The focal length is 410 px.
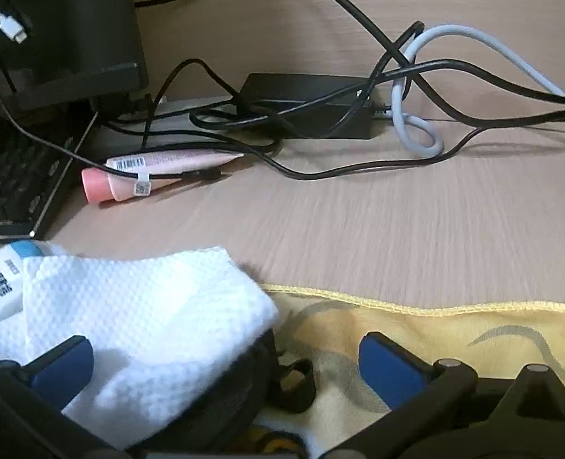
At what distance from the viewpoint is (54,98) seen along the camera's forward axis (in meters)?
0.250

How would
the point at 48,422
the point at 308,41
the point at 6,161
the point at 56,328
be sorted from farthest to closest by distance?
1. the point at 308,41
2. the point at 6,161
3. the point at 56,328
4. the point at 48,422

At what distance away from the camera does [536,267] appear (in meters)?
0.185

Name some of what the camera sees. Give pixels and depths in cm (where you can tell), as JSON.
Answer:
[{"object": "power brick", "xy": [307, 98]}, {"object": "black pouch", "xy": [240, 396]}, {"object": "white tissue", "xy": [135, 313], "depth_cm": 13.6}, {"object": "pink tube", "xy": [97, 185], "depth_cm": 27.7}]

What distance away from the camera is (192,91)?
384 mm

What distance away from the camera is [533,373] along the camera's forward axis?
0.268 ft

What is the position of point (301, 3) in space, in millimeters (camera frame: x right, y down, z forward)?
(22, -196, 323)

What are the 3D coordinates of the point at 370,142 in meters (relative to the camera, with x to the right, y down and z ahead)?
(0.071, -0.070, 0.323)

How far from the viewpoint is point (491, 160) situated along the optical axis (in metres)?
0.280

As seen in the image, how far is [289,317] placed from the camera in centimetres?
17.7

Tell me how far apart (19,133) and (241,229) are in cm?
24.3

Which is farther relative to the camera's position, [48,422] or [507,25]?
[507,25]

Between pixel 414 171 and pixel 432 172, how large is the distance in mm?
13

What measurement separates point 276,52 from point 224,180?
5.56 inches

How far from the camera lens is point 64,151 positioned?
267 millimetres

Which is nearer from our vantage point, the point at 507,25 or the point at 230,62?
the point at 507,25

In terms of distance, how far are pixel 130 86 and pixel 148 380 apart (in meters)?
0.180

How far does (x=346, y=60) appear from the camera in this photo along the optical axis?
34.4 cm
